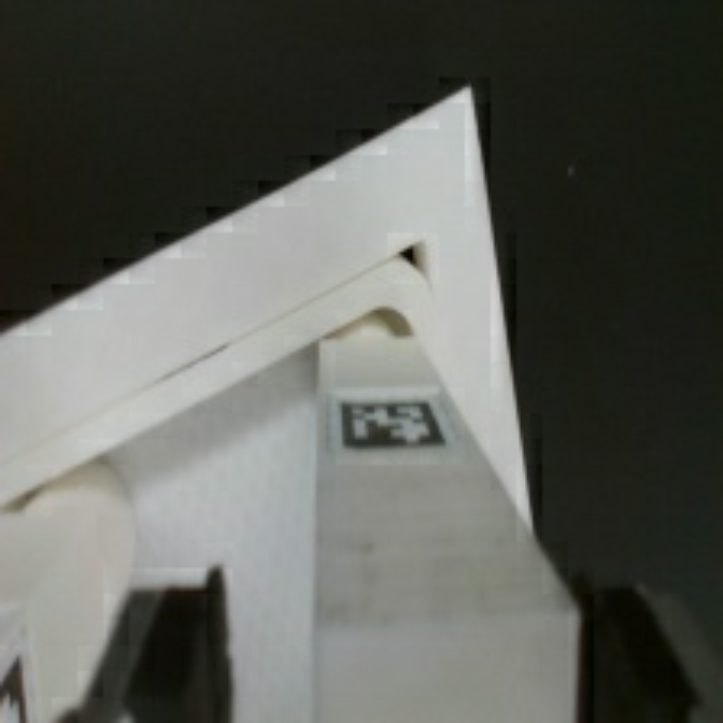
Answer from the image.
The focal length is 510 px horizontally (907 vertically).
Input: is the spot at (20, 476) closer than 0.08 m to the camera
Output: nope
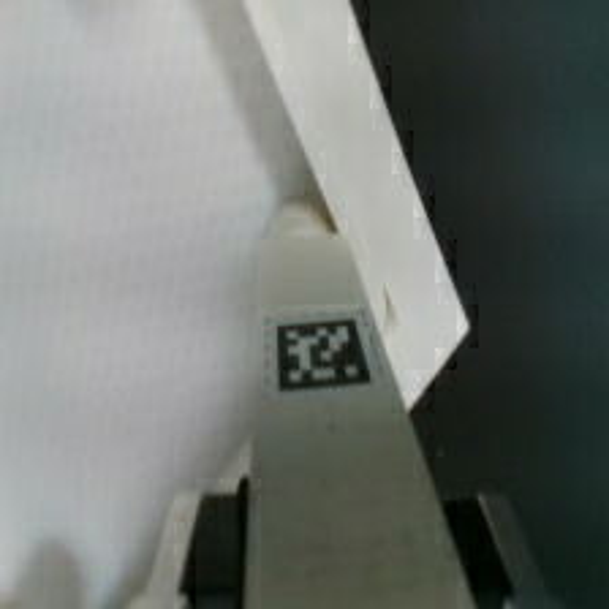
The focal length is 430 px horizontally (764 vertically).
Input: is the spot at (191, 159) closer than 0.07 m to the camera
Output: nope
